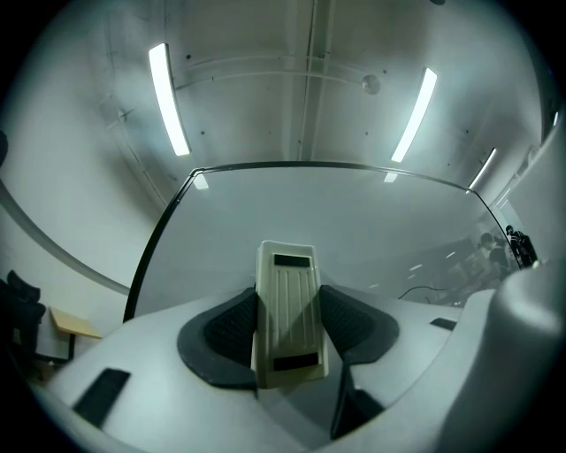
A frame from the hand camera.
Between the eraser at (x=287, y=309) and the spot at pixel (x=305, y=142), the one more in the foreground is the eraser at (x=287, y=309).
The range from the camera to the spot at pixel (x=253, y=149) is 2.03 meters.
The real-world distance between the eraser at (x=287, y=309) and the spot at pixel (x=305, y=142) is approximately 2.23 meters.
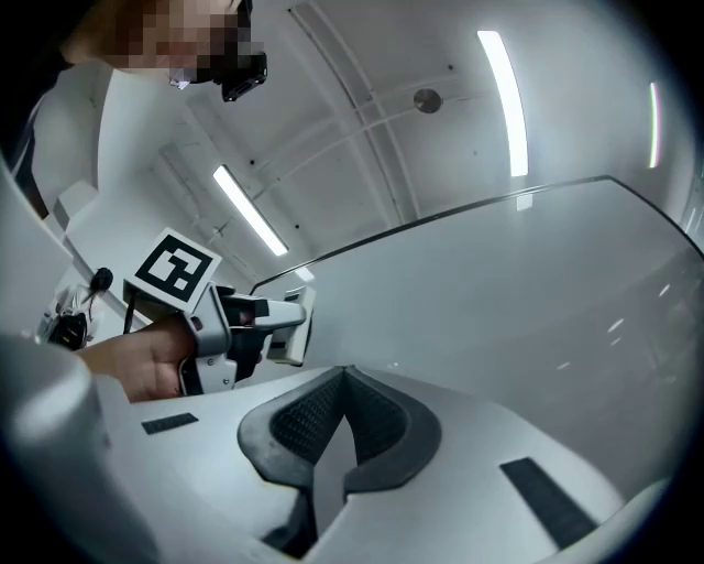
Between the spot at pixel (x=392, y=250) and the spot at pixel (x=239, y=264), the one more in the foreground is the spot at pixel (x=392, y=250).
The range from the camera to the eraser at (x=295, y=332) is 0.21 meters.
The real-world distance between the spot at pixel (x=392, y=250) and the eraser at (x=295, y=332) is approximately 0.24 meters.
